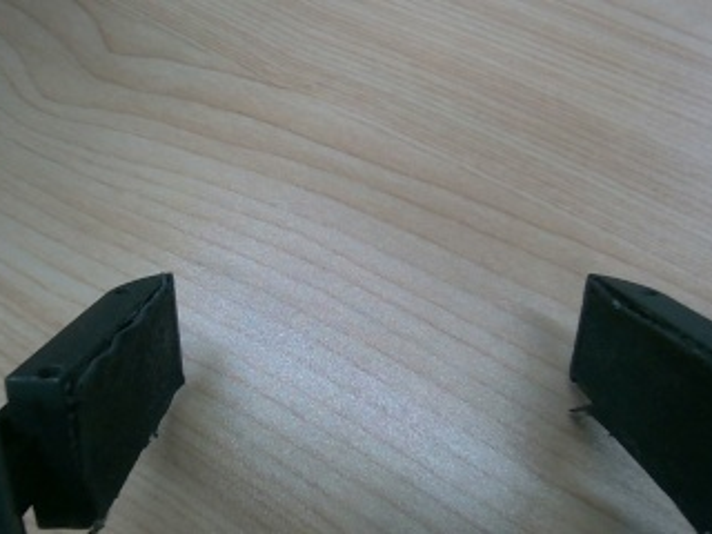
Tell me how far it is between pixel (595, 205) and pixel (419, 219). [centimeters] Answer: Approximately 4.5 cm
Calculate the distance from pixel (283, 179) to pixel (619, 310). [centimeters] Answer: Approximately 8.4 cm
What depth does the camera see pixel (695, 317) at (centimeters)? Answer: Approximately 7.2 cm
